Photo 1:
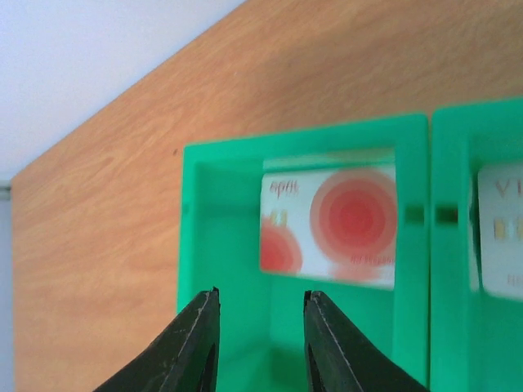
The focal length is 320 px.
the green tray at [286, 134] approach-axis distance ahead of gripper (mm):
62
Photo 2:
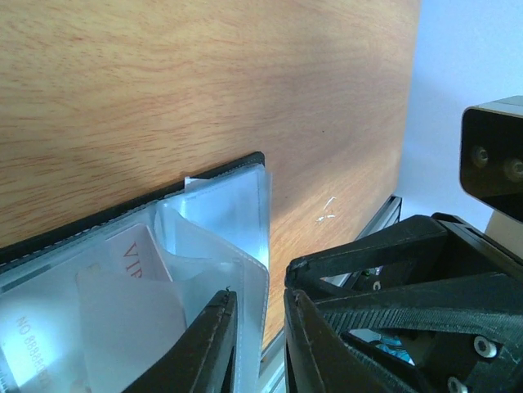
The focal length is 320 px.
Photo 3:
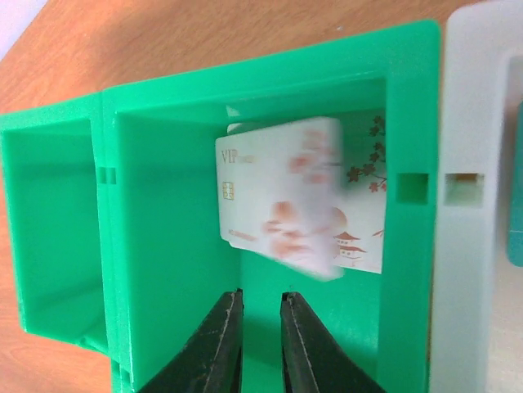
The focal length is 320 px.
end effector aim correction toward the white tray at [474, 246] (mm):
right: 43, up: 35
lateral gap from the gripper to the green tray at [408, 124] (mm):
right: 31
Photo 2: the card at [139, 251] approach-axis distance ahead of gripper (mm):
29
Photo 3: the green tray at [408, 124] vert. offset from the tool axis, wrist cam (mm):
up: 56
